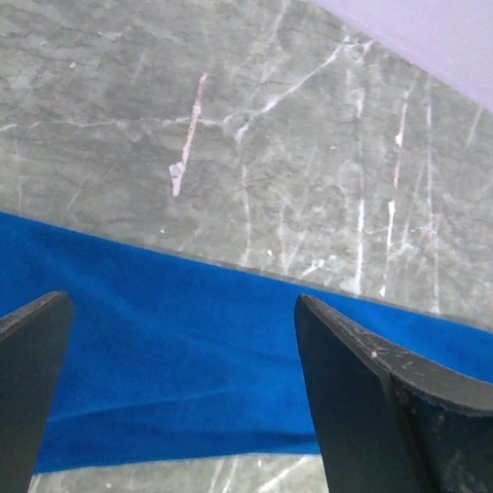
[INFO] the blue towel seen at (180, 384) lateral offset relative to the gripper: 0.008 meters to the left
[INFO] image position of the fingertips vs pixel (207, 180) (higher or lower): lower
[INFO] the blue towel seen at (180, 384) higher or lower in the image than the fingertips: lower
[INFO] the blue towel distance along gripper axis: 0.043 meters
